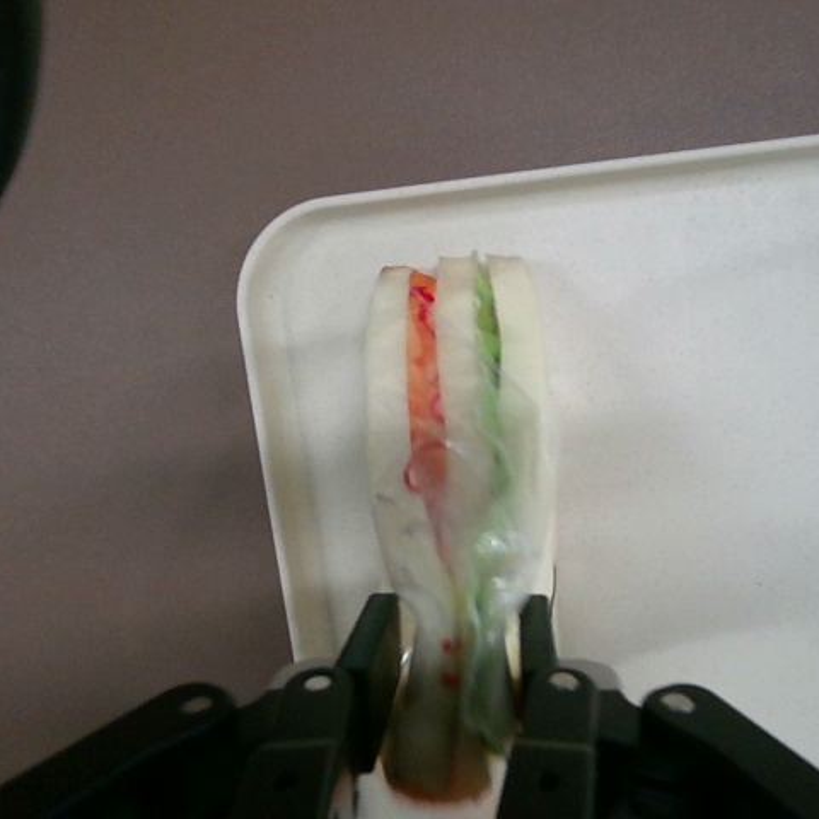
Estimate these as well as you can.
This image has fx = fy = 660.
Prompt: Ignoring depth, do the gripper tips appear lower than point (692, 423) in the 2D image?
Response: Yes.

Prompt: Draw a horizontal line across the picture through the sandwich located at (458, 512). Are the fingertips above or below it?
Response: Below.

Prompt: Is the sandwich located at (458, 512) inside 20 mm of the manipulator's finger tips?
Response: No.

